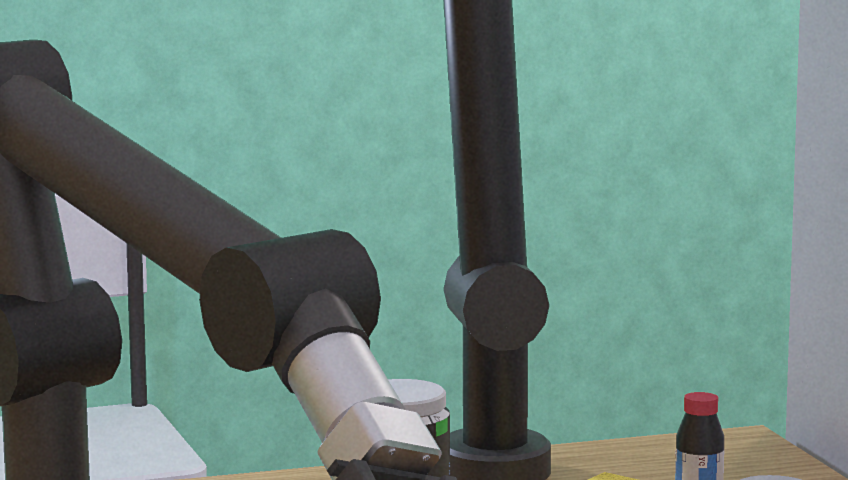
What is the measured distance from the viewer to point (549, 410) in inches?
174.13

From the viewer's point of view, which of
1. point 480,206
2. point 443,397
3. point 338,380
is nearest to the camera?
point 338,380

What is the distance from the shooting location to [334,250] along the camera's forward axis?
1.544 meters

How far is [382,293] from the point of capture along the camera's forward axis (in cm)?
423.4

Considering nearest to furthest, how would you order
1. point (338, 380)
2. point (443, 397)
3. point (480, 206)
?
point (338, 380)
point (443, 397)
point (480, 206)

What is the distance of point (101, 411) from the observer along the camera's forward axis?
11.686ft

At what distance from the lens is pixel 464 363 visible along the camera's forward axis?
1.926 meters

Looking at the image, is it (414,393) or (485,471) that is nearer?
(414,393)

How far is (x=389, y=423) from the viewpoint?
1432 mm

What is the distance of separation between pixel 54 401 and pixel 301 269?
0.325 m

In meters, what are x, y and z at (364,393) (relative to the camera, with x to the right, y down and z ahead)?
(-0.042, 0.110, 1.448)

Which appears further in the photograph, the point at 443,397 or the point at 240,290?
the point at 443,397

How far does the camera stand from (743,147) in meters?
4.467

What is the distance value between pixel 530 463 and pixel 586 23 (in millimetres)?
2473

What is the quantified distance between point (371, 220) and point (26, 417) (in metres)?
2.491

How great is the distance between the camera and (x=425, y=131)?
4200 mm

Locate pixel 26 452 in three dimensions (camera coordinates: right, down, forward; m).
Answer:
(-0.339, 0.181, 1.729)

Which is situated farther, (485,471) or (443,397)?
(485,471)

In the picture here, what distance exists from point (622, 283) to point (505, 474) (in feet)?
8.372

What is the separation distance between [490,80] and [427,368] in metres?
2.490

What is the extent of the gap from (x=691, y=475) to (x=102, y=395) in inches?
95.98

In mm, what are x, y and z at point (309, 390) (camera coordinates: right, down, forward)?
(-83, 109, 1469)

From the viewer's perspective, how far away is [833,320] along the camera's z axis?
202.2cm
